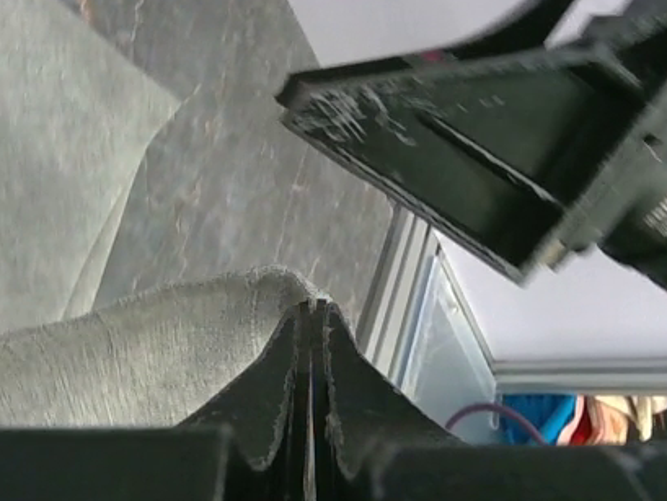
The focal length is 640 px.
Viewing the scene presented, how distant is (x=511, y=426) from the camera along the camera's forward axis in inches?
29.41

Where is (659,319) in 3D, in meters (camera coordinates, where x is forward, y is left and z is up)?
(0.670, -0.339, -0.071)

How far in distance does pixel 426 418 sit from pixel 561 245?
11.6 centimetres

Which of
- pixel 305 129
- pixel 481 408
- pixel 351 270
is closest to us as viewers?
pixel 305 129

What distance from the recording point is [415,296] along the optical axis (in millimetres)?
599

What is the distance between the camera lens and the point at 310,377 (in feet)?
0.323

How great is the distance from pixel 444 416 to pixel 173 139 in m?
0.417

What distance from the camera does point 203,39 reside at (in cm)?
37.1

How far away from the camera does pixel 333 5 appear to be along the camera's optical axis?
1.607 feet

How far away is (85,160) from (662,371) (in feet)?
2.152

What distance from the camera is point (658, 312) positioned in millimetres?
664

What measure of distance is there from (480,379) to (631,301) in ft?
0.612

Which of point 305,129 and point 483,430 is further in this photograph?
point 483,430

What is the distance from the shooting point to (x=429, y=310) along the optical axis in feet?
2.055

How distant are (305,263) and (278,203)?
1.91 inches

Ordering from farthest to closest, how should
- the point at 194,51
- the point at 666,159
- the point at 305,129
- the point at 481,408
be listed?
the point at 481,408 > the point at 194,51 > the point at 666,159 > the point at 305,129

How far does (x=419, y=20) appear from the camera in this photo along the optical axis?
19.26 inches

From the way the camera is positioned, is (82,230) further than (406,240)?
No

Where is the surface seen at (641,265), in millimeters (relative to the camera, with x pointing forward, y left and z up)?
(228, -109, -5)

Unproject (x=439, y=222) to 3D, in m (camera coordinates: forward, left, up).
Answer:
(0.183, -0.030, 0.008)

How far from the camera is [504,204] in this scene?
0.185 metres

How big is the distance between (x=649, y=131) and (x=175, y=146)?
0.241 meters

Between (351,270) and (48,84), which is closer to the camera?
(48,84)
